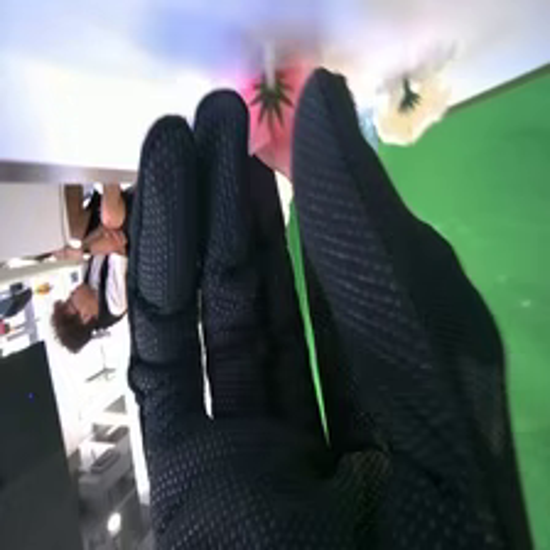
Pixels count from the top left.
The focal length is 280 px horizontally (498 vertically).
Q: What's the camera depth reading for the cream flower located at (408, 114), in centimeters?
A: 18.0 centimetres
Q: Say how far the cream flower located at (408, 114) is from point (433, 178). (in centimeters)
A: 113.3 centimetres
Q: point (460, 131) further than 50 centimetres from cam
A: Yes
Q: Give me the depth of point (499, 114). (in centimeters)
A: 100.7 centimetres
